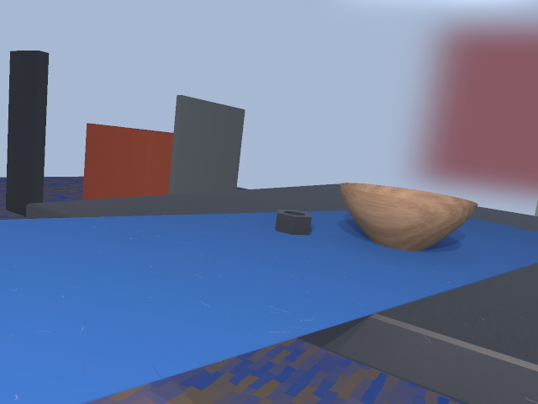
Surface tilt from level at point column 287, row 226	90°
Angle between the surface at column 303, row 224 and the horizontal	90°
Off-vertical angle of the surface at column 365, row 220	41°
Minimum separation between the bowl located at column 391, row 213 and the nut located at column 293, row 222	3.3 centimeters
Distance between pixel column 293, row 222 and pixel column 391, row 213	8.6 centimeters
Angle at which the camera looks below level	8°
